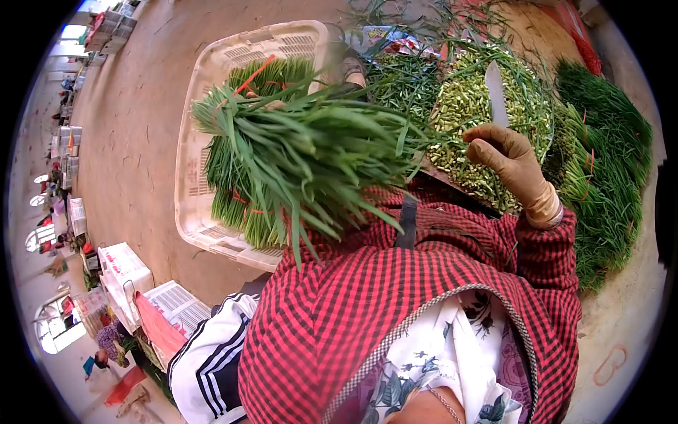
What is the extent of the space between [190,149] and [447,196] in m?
0.811

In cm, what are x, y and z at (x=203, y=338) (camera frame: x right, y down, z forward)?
(-30.8, 27.5, 35.0)

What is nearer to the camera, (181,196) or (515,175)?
(515,175)

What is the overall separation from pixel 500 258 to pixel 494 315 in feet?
0.529

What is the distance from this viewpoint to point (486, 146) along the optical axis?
0.213 m

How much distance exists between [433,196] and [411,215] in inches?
5.62

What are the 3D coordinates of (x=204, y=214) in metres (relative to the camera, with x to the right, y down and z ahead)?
(-0.524, -0.002, 0.708)

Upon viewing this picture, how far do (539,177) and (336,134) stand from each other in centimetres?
25.1

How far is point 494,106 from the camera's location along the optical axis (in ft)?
1.176

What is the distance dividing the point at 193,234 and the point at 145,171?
1213mm

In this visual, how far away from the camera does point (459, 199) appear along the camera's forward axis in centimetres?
53.4

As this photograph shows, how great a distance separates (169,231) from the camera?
114.1cm

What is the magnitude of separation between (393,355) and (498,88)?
54.8 cm

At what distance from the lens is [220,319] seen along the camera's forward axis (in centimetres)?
41.2

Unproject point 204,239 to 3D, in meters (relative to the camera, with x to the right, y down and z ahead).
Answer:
(-0.440, 0.079, 0.590)

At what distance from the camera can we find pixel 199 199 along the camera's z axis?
67.3 cm

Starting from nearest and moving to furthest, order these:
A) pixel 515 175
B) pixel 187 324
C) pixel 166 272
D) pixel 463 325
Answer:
pixel 463 325 → pixel 515 175 → pixel 187 324 → pixel 166 272

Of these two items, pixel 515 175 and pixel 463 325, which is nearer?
pixel 463 325

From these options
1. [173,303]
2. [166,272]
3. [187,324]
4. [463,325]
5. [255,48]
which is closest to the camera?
[463,325]

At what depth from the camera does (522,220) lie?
0.240 metres

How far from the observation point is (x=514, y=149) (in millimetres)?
189

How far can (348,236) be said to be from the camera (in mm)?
425

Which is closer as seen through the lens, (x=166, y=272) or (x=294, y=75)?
(x=294, y=75)
